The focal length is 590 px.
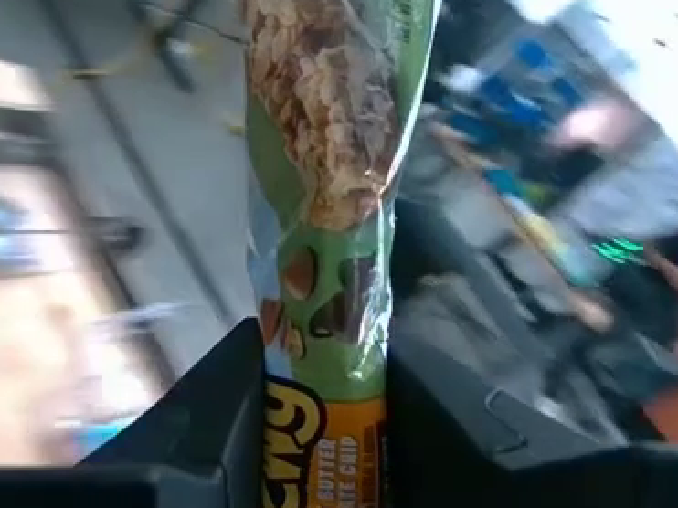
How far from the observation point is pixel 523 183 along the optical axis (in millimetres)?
3773

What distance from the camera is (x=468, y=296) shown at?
337.1 cm

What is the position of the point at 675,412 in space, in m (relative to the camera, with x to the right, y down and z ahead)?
(2.043, 0.969, 3.966)

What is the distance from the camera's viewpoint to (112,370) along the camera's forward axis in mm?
570

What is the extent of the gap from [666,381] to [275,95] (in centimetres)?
439.8

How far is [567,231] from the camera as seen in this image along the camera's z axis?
380.1 cm

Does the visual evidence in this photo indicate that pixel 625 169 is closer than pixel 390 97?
No

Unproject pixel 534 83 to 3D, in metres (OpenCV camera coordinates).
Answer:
(1.129, -1.006, 3.617)

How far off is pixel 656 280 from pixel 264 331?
163.07 inches

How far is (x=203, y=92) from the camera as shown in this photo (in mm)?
3422

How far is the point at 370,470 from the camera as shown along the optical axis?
8.5cm

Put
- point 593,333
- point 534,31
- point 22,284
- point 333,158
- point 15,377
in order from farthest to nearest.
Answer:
point 593,333, point 534,31, point 22,284, point 15,377, point 333,158

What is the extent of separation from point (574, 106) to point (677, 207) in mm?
818

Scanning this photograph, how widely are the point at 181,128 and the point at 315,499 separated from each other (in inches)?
119.92

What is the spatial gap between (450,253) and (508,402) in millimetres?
3265

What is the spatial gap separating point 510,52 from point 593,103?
1.810 ft

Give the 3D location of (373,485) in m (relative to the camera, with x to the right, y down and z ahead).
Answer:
(0.005, 0.032, 0.085)

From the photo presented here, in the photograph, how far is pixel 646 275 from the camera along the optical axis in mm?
3778

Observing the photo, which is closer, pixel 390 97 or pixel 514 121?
pixel 390 97

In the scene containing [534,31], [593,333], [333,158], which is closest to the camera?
[333,158]

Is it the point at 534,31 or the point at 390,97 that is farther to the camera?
the point at 534,31

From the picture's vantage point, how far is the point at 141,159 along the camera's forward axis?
248.2cm

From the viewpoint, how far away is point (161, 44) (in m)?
3.397
